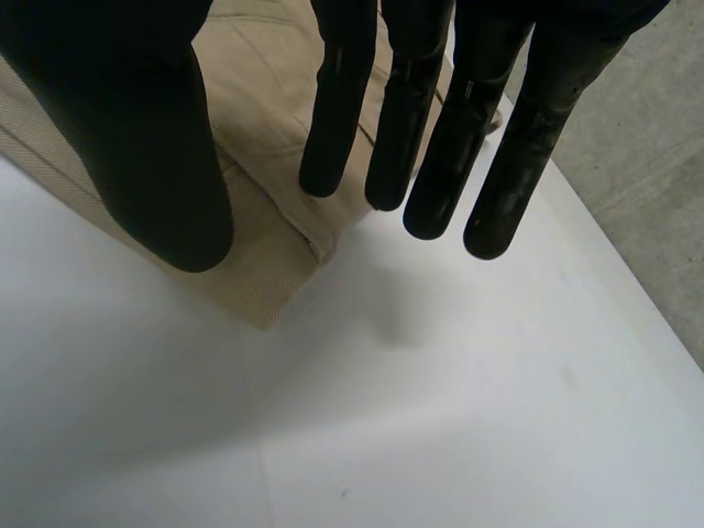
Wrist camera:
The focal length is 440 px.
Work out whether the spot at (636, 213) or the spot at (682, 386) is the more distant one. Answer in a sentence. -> Comparing the spot at (682, 386) and the spot at (636, 213), the more distant object is the spot at (636, 213).
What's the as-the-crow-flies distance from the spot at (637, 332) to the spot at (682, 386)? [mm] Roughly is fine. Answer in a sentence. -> The spot at (637, 332) and the spot at (682, 386) sit about 59mm from each other.
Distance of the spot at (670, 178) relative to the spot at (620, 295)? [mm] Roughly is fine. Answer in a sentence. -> distance from the spot at (620, 295) to the spot at (670, 178) is roughly 178mm
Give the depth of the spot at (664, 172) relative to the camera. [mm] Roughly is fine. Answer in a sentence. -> From the viewpoint of this photo, the spot at (664, 172) is 509mm away.
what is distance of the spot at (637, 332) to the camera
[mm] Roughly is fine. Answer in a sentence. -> The spot at (637, 332) sits 402mm from the camera.
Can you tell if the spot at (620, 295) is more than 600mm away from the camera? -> no
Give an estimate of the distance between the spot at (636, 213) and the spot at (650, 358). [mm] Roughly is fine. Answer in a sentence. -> The real-world distance between the spot at (636, 213) and the spot at (650, 358) is approximately 220mm.
